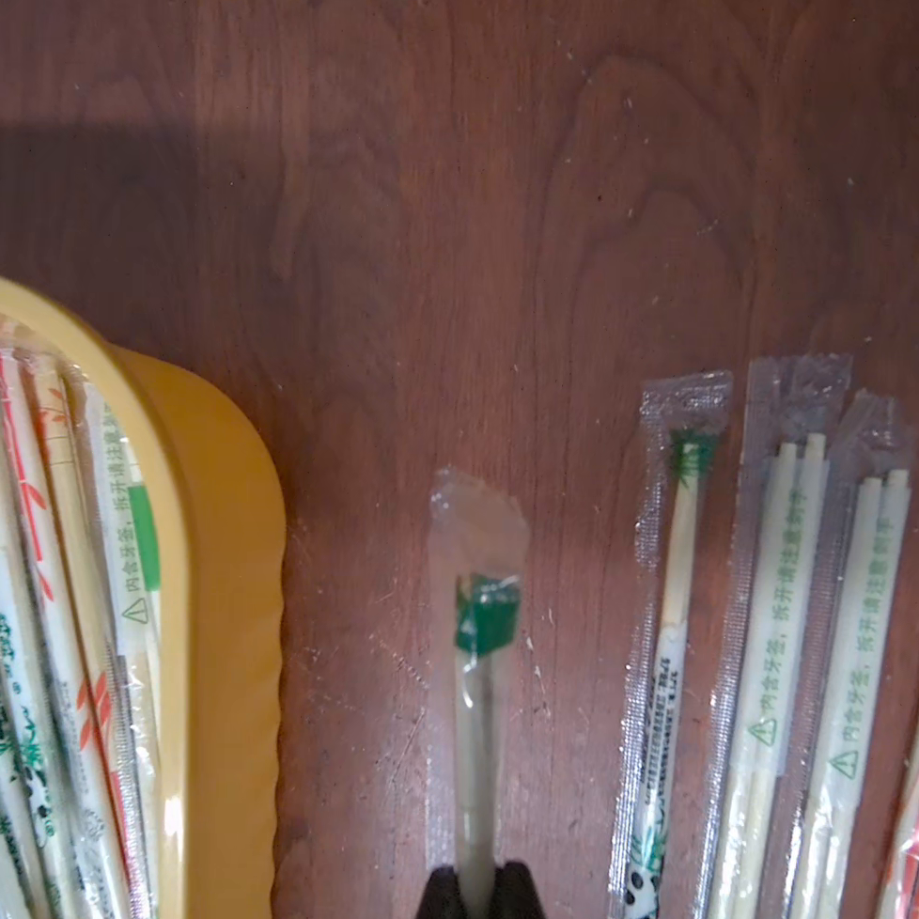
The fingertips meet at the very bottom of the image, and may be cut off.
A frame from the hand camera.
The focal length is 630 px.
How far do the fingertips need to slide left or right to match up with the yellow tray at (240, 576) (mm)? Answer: 58 to the left
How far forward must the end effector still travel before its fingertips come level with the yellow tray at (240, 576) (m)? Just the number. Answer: 0.060
